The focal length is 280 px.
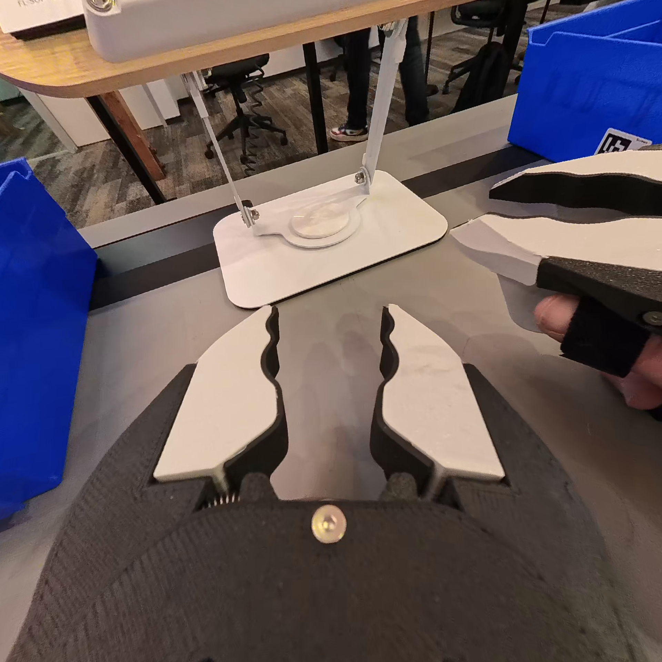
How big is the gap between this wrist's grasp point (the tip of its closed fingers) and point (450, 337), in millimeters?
109

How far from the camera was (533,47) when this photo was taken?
0.285m

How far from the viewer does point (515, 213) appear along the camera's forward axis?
280 millimetres

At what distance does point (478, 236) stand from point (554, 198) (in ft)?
0.159

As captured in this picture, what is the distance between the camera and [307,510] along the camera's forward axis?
51 mm

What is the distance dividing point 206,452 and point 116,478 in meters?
0.018

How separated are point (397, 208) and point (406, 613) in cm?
32.0

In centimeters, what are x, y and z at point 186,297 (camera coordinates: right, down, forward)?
(-14.0, -3.3, 26.9)

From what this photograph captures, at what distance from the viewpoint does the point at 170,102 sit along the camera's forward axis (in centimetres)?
285.8

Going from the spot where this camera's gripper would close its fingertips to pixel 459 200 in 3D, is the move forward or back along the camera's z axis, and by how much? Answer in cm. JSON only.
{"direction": "forward", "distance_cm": 16.0}

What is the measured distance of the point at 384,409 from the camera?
2.95 inches

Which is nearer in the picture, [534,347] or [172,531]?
[172,531]

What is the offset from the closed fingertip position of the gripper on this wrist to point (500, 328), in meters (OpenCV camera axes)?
(0.124, 0.008, 0.061)

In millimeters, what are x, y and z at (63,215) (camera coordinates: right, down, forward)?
(-275, -119, 286)

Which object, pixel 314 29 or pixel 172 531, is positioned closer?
pixel 172 531

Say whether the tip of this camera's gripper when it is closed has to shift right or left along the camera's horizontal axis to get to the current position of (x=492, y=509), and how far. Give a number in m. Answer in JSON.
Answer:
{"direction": "right", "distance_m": 0.032}

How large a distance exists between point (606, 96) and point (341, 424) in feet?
1.212

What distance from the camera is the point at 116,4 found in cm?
12.2

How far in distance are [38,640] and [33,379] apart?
21.2cm

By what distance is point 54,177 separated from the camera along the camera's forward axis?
98.23 inches

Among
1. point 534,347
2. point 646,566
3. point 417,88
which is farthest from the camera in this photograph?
point 417,88

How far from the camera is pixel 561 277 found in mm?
104

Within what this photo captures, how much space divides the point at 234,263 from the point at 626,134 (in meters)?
0.380

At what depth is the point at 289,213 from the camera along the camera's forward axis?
0.319 m

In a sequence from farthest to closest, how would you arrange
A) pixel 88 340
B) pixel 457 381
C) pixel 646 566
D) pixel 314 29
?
pixel 88 340
pixel 314 29
pixel 646 566
pixel 457 381

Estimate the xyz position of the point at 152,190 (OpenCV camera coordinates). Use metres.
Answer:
(-0.997, -0.784, 1.554)

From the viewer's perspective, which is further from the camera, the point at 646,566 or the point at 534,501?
the point at 646,566
